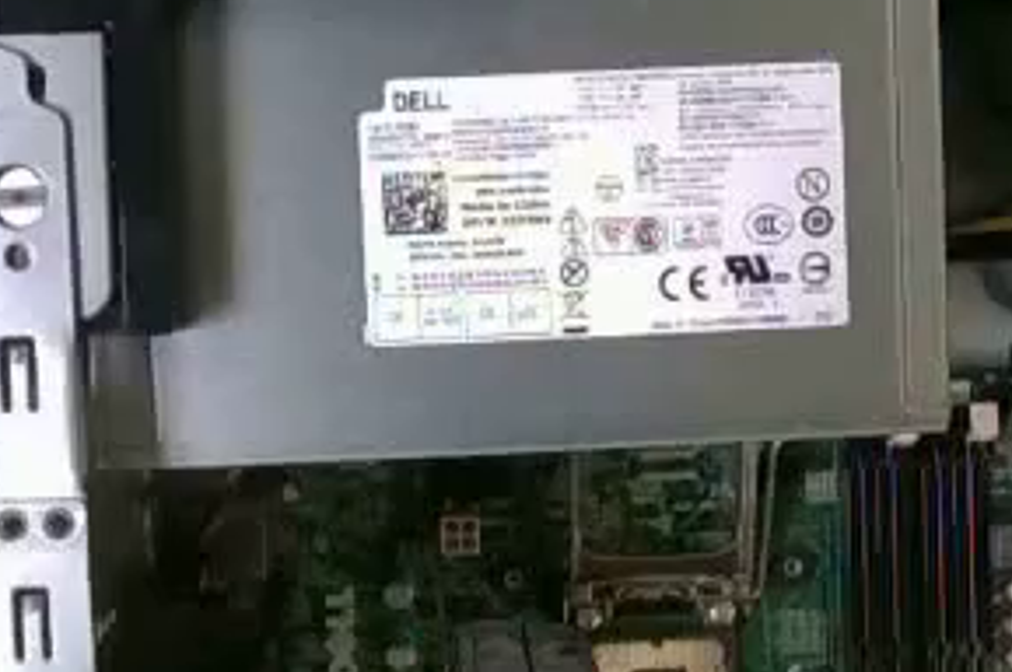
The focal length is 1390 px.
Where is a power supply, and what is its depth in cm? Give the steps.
Position in the image: (534, 204)
Edges: (183, 218), (939, 196)
Span in pixels = sqrt((939 - 183)**2 + (218 - 196)**2) = 756 px
Physical span ~ 12.2 cm
Depth = focal length * physical span / span in pixels = 1390 * 12.2 / 756 = 22.4 cm
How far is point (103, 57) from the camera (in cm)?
20.7
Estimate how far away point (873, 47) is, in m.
0.222
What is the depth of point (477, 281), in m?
0.222
